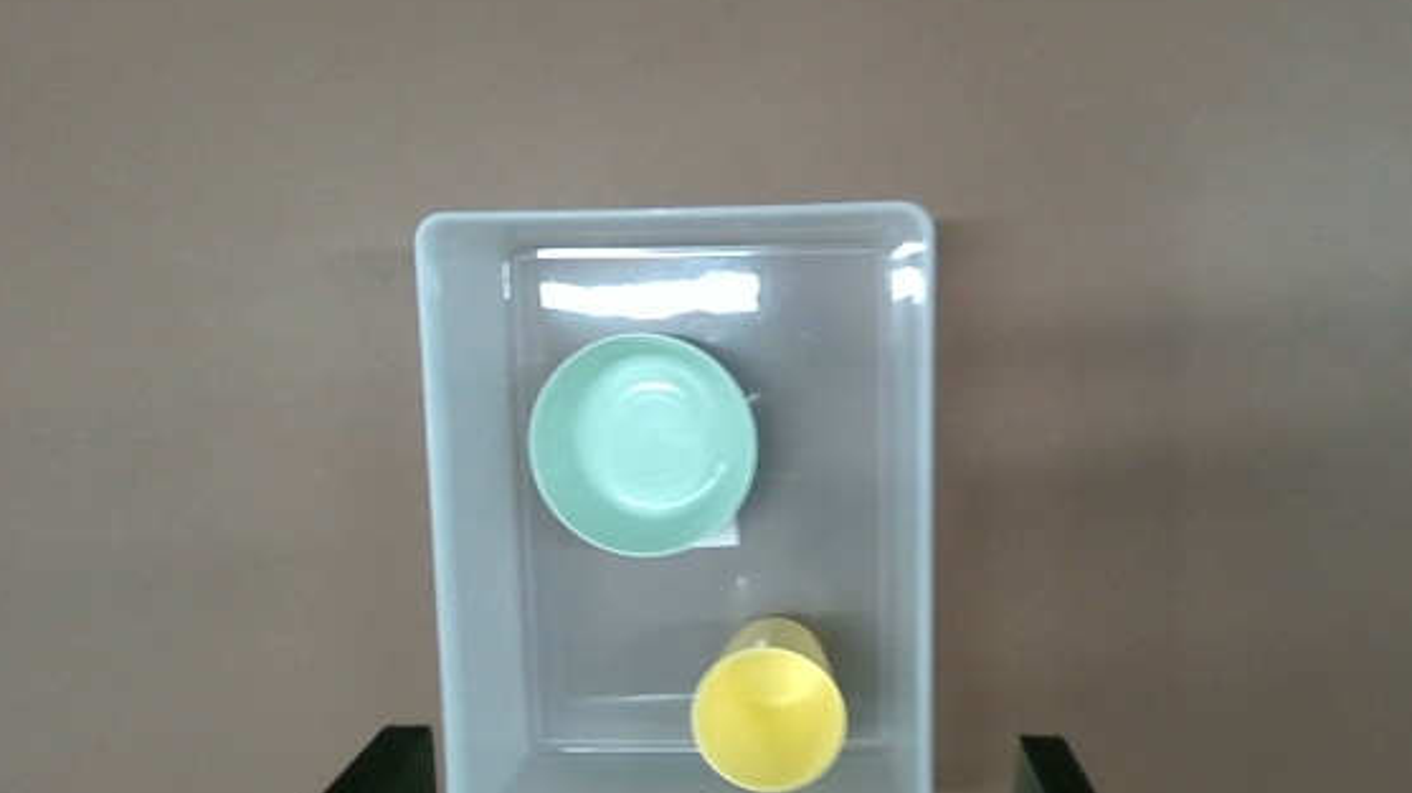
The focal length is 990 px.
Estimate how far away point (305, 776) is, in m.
0.59
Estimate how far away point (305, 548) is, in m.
0.58
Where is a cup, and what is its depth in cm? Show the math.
Location: (766, 705)
Edges: (696, 738), (834, 681)
Span in the image = sqrt((834 - 696)^2 + (738 - 681)^2) = 149 px
True span ≈ 7.6 cm
Distance from the camera = focal length * true span / span in the image = 990 * 7.6 / 149 = 50.5 cm
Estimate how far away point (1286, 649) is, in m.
0.57
